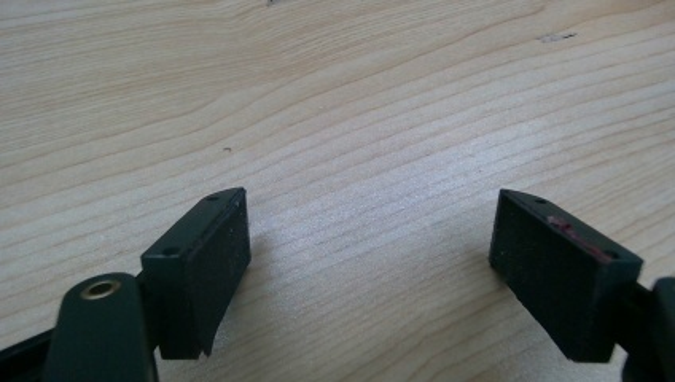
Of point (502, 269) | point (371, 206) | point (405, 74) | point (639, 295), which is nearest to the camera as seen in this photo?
point (639, 295)

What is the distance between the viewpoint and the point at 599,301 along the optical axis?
0.062m

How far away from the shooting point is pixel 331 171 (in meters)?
0.123

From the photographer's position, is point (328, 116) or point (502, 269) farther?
point (328, 116)

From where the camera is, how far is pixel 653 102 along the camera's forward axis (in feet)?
0.451

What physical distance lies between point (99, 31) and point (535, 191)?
0.196 meters

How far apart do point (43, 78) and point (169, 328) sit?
0.460ft

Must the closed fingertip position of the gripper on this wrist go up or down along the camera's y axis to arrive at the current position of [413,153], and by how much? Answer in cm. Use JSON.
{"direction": "up", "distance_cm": 2.1}

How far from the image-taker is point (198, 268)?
6.5 centimetres

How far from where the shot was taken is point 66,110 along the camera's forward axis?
0.442 feet

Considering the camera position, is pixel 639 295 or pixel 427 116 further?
pixel 427 116

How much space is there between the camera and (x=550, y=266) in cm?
7.2

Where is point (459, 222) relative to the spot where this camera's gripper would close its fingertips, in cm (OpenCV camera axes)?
(3.1, 0.3, 0.1)

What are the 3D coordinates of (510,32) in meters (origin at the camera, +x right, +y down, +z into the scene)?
(0.079, -0.073, 0.157)

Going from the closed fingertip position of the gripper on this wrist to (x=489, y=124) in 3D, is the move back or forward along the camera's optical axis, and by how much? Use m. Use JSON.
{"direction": "forward", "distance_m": 0.019}

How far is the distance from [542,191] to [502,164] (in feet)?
0.052

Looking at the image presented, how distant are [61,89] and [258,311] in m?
0.124

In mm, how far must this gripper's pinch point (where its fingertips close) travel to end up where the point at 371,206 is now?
4

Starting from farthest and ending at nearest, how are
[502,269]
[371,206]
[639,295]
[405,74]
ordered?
[405,74], [371,206], [502,269], [639,295]

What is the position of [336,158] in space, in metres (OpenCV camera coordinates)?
(0.000, -0.012, 0.125)

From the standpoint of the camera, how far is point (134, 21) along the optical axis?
0.160 m

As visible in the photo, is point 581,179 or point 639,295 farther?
point 581,179

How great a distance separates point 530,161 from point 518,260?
0.057 metres

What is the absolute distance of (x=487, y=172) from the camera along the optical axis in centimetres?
12.3

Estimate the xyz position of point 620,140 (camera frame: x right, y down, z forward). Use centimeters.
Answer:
(10.7, -1.9, 12.9)

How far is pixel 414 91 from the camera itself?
5.52 inches

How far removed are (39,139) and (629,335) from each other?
183 millimetres
